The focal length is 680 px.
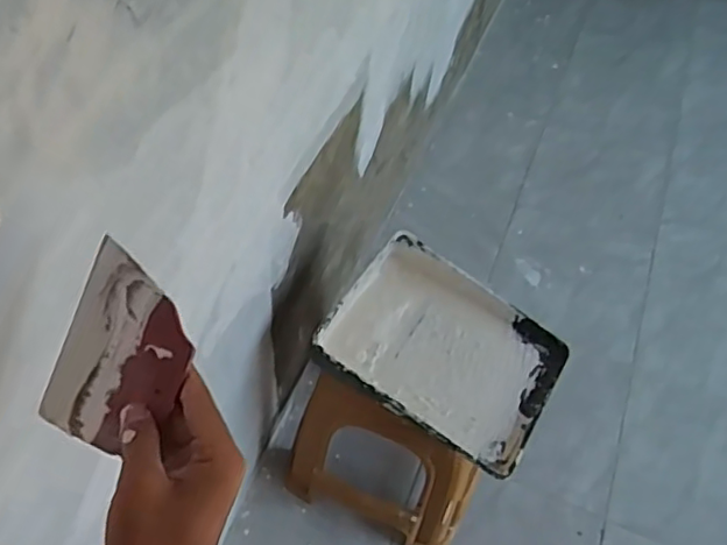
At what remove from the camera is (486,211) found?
184.2 cm

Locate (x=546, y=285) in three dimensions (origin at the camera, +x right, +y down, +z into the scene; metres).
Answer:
(0.452, 0.033, 1.679)

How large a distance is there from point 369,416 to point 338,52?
555 mm

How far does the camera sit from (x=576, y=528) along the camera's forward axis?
1.36m

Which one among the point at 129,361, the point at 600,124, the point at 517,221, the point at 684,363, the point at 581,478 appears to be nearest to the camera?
the point at 129,361

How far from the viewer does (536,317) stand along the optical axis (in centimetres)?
164.2

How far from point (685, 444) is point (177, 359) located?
54.54 inches

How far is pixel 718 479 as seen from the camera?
145.2 cm

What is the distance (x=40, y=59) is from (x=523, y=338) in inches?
34.90

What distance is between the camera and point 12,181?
1.300ft

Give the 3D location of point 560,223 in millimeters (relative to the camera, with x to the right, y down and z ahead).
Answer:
(526, -132, 1817)

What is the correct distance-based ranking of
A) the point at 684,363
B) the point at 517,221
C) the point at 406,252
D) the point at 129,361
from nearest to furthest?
the point at 129,361 < the point at 406,252 < the point at 684,363 < the point at 517,221

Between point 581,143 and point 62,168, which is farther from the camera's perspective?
point 581,143

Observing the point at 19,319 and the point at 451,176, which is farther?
the point at 451,176

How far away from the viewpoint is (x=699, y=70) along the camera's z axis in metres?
2.11

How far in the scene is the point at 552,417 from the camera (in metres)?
1.48

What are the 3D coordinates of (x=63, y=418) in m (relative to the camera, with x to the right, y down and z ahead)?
(-0.192, 0.094, 0.437)

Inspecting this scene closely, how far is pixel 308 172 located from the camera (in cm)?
97.2

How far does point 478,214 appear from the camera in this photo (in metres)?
1.83

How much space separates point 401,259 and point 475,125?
999 mm

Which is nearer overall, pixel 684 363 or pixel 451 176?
pixel 684 363

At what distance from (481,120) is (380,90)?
0.93m

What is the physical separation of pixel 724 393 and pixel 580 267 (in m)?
0.43
